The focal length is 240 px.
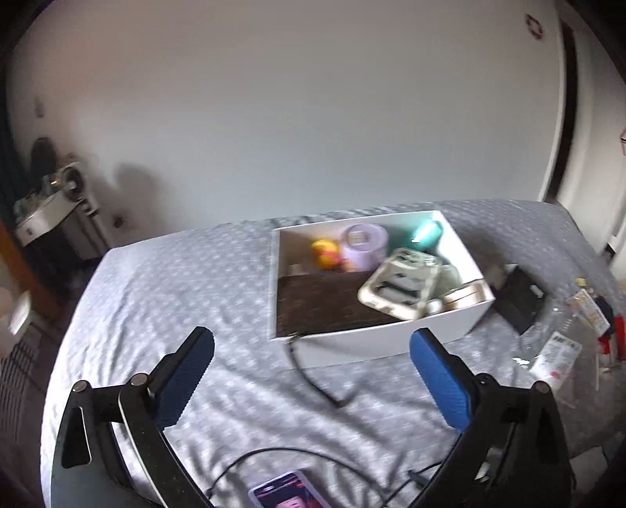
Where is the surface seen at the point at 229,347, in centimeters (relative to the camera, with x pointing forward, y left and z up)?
(35.6, 12.9, -14.4)

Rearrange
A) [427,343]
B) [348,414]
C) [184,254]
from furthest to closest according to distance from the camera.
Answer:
[184,254]
[348,414]
[427,343]

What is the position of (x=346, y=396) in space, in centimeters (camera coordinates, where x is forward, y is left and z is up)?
(28.8, -5.0, -18.9)

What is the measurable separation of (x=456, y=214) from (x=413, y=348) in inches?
21.38

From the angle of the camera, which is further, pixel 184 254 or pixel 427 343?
pixel 184 254

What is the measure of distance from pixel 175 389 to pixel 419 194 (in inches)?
49.12

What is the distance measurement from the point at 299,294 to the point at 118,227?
1.50 metres

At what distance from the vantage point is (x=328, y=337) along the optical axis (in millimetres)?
251

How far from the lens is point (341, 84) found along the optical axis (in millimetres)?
768

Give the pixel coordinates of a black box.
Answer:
[520,301]

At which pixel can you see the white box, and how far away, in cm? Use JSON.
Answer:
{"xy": [375, 340], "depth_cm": 26.8}

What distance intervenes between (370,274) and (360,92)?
0.85 m

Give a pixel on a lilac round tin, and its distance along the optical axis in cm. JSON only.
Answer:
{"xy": [363, 244], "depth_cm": 34.6}

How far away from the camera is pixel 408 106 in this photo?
2.638 ft

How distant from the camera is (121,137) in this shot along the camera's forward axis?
0.83m

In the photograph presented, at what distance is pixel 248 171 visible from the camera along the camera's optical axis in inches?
40.61

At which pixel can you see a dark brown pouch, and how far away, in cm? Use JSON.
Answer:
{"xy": [321, 308], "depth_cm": 27.3}

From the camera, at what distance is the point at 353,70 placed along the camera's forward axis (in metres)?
0.72

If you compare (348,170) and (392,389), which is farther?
(348,170)

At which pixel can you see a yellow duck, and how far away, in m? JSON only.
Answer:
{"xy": [324, 250], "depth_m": 0.387}

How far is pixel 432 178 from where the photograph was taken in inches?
40.47

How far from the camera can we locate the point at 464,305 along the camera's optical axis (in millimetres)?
247
